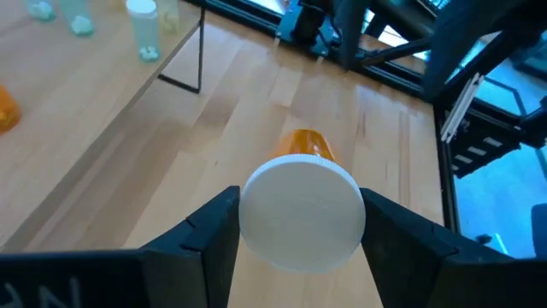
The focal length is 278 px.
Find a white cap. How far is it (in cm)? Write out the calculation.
Location: (301, 215)
Edges: (258, 167), (353, 253)
Size in the image = √((353 − 258)² + (253 − 167)²) = 128 px
Actual size ≈ 4.6 cm
Depth = focal length × actual size / size in the image = 278 × 4.6 / 128 = 10.0 cm
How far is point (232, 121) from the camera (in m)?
0.48
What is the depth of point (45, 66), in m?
0.27
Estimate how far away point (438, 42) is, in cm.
16.4
